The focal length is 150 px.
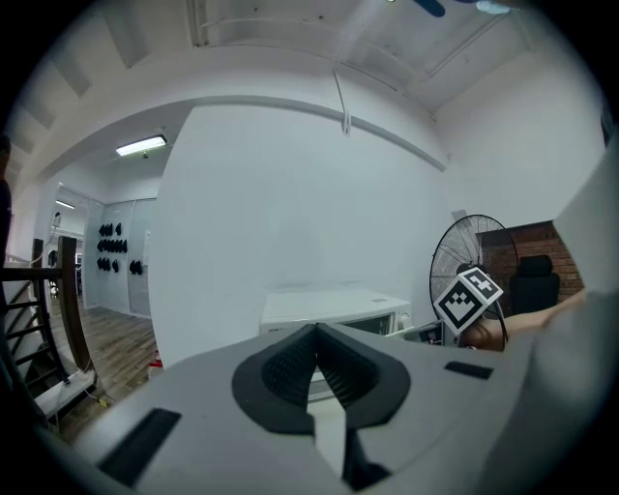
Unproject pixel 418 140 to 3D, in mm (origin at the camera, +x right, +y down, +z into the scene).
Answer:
(973, -986, 963)

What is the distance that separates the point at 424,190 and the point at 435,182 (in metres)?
0.30

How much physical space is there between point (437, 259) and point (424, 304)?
41.9 centimetres

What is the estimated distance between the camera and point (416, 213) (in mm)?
912

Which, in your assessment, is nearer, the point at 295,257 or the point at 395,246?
the point at 295,257

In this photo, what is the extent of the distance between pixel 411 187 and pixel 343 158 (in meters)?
0.58

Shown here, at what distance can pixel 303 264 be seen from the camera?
2.196ft

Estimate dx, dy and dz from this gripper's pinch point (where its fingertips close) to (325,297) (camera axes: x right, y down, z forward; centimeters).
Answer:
(4.5, 12.5, 41.0)

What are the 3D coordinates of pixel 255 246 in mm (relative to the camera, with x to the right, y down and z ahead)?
(-242, -13, 617)

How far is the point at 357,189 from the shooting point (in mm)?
777

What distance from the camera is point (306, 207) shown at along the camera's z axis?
0.69 meters

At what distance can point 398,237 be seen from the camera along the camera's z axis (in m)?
0.84

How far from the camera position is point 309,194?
0.70 m

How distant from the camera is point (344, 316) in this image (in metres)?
0.33

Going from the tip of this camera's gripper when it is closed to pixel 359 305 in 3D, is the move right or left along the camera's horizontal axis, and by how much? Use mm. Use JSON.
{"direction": "right", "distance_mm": 133}

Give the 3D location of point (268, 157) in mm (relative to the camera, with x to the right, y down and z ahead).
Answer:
(-216, -466, 653)

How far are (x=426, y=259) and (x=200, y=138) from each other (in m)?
1.63

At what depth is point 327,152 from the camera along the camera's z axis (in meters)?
0.74

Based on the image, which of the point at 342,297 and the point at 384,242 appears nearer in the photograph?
the point at 342,297

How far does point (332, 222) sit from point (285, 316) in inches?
20.46

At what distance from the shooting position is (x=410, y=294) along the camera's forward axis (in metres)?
0.85

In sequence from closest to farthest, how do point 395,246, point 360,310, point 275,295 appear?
point 360,310 < point 275,295 < point 395,246

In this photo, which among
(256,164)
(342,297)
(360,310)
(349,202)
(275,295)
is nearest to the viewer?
(360,310)

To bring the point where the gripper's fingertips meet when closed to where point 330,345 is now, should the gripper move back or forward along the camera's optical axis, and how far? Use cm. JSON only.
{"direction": "back", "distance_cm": 2.3}

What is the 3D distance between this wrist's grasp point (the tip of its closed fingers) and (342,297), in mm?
422

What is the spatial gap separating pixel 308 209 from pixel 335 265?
30.6 centimetres

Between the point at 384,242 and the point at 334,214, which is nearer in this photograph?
the point at 334,214
